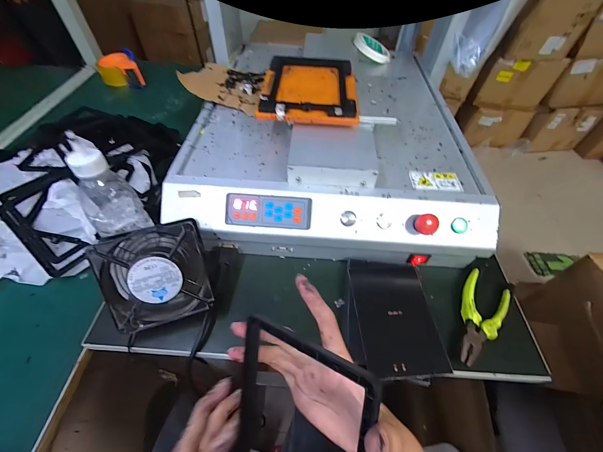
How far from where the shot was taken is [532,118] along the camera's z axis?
5.794 feet

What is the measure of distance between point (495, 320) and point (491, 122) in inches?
74.74

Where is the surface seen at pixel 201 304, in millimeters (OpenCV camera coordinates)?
(-132, 104, 361)

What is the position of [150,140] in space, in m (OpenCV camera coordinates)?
(-0.303, -0.172, 0.547)

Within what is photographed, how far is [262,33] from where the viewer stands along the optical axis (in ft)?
6.260

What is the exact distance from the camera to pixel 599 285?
687 mm

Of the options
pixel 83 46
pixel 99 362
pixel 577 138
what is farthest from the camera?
pixel 577 138

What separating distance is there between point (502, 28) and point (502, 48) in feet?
4.282

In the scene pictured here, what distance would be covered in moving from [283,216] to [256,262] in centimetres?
10.5

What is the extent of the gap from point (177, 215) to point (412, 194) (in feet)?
1.053

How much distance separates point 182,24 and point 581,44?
2.128 meters

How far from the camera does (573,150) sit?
1876 mm

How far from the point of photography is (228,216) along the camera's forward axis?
370mm

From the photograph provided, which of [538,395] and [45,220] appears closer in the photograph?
[45,220]

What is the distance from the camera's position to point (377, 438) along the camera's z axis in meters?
0.141

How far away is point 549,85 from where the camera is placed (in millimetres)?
1561

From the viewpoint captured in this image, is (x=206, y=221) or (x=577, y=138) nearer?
(x=206, y=221)

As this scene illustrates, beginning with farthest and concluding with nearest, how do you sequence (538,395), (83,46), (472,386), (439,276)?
(83,46)
(538,395)
(472,386)
(439,276)

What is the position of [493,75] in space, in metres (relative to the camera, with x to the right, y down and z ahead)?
(1.087, -0.851, 1.543)

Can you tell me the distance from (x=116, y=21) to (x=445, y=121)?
1847 millimetres

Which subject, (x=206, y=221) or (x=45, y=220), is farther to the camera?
(x=45, y=220)

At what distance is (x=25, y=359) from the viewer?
1.165 ft

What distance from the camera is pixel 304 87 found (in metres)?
0.450
